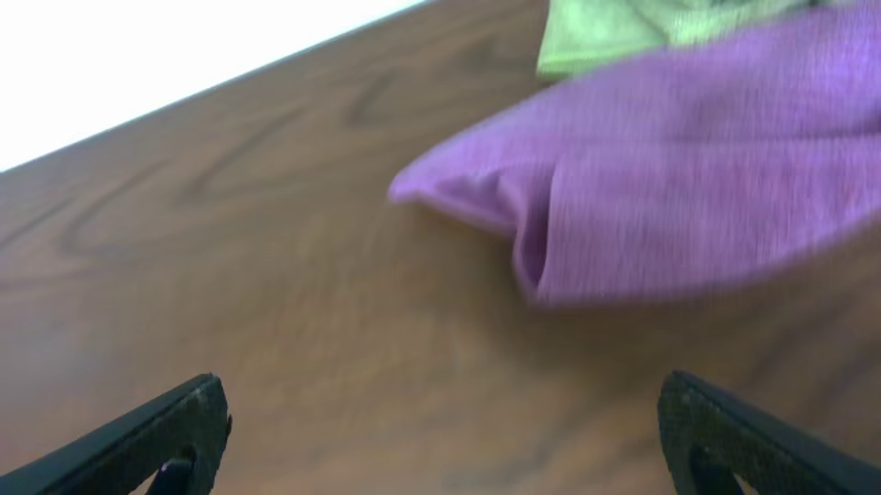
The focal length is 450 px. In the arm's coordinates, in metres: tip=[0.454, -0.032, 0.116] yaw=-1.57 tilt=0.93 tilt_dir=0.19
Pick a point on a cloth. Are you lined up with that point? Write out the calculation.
Cloth: at (680, 171)
Going straight down, the gripper lands at: (507, 446)
Error right in the image: about 0.089 m
Error up in the image: about 0.107 m
Image right, in the arm's axes = (cos(yaw), sin(yaw)) = (cos(-1.57), sin(-1.57)) = (0.001, -1.000)
Image up, in the arm's axes = (-sin(yaw), cos(yaw)) = (1.000, 0.001)
Move = error right * image right + error up * image up = 0.089 * (0.001, -1.000) + 0.107 * (1.000, 0.001) = (0.107, -0.089) m
Goal = tip + move = (0.454, -0.032) + (0.107, -0.089) = (0.561, -0.121) m
Length of the move = sqrt(0.107^2 + (-0.089)^2) = 0.139 m
Lined up (within 0.02 m)? 0.139 >= 0.02, so no
